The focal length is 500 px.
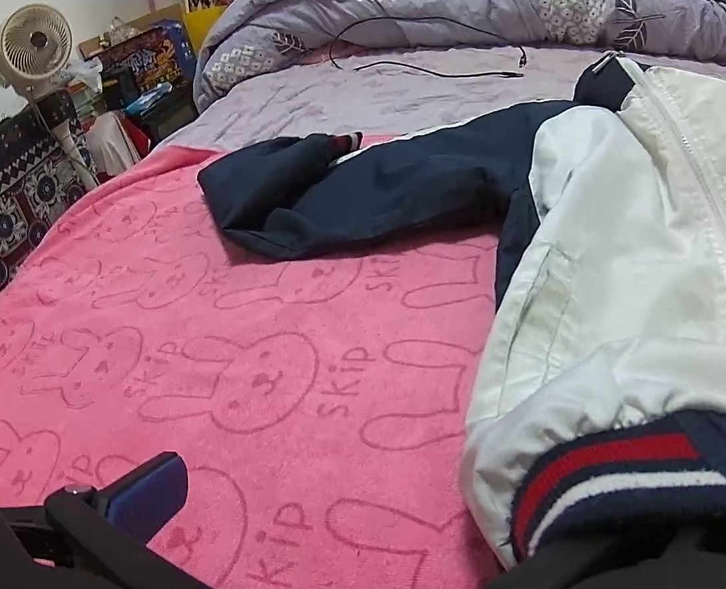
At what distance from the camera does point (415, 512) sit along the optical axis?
0.187 m

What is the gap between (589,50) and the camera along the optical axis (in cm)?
80.0

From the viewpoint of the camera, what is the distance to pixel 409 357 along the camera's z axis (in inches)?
10.31

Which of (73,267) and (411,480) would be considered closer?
(411,480)

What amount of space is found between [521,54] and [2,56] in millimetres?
1324

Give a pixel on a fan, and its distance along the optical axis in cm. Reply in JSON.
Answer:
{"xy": [30, 49], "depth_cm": 106.8}

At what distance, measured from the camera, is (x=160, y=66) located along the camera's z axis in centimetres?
177.4

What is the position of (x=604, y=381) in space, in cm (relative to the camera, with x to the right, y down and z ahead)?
(6.2, 2.1, 11.5)

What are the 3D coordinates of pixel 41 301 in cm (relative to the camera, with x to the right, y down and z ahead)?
(-29.9, 0.0, 39.5)

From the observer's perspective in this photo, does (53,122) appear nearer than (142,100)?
Yes

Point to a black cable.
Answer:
(501, 74)

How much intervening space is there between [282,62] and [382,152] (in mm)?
689

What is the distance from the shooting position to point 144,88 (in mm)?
1733

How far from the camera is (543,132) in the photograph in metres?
0.400

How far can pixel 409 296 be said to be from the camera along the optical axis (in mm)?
305

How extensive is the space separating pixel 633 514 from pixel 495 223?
30.2 cm

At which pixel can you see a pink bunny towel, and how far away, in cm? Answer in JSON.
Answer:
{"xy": [226, 362], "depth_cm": 28.6}

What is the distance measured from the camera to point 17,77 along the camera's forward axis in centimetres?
106.9

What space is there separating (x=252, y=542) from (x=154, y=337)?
18.3cm

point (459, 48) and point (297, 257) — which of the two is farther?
point (459, 48)
